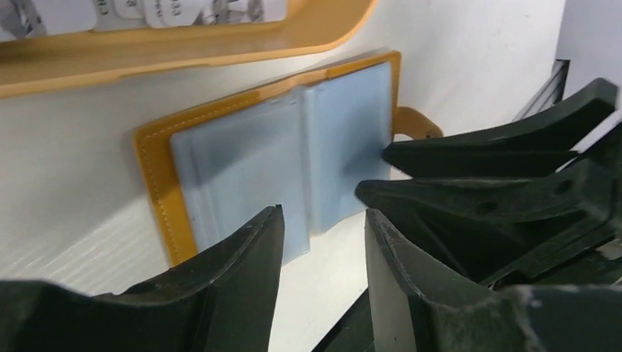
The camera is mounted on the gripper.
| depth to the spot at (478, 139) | 0.204 meters |
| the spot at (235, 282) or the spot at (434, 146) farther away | The spot at (434, 146) |
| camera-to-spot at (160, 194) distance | 0.166 meters |
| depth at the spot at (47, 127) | 0.131 meters |
